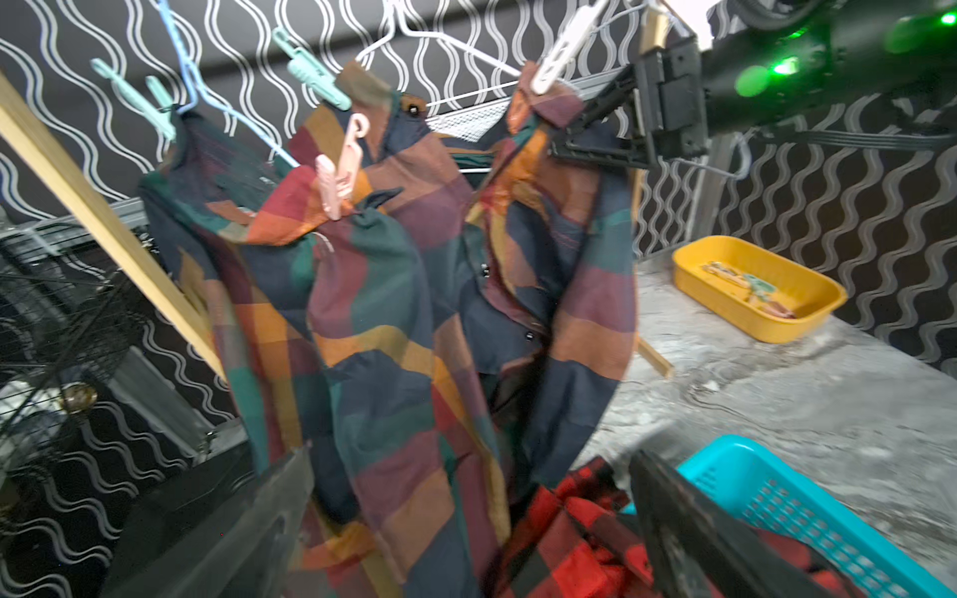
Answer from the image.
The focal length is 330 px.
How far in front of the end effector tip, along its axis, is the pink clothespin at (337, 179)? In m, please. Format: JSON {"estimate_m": 0.173}
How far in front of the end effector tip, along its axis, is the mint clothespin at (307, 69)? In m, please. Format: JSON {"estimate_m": 0.282}
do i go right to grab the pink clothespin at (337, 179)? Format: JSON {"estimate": false}
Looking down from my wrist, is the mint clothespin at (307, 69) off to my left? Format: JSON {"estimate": true}
